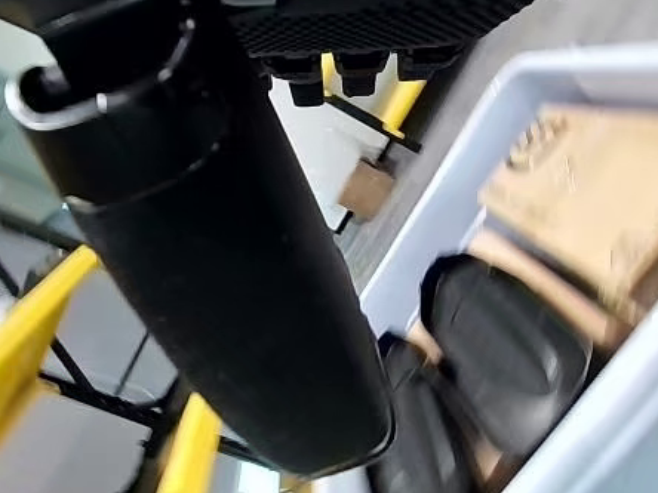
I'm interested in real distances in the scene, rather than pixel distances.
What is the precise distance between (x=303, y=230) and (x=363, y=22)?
3.0 cm

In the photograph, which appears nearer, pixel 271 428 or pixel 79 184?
pixel 79 184

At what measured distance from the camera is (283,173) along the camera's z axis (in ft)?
0.184

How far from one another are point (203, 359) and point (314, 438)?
25mm

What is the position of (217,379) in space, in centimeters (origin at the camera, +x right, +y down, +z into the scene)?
(-1.6, 1.9, 6.6)

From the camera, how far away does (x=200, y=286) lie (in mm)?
57

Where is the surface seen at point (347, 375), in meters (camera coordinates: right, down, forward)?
(0.003, 0.020, 0.071)

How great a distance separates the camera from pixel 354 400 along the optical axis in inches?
2.93

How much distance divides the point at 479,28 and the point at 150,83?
49mm

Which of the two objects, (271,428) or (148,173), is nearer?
(148,173)

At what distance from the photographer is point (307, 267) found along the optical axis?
0.061 meters

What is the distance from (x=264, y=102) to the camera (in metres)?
0.055

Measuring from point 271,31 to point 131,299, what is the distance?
42 millimetres

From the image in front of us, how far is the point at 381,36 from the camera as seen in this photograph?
0.066m

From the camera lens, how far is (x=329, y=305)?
6.5cm

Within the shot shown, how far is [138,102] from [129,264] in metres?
0.020

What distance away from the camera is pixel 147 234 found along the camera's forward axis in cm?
5.2

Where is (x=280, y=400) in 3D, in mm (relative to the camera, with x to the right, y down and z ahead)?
(-7, 24, 70)

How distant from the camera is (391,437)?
0.083 metres

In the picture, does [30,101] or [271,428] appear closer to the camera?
[30,101]
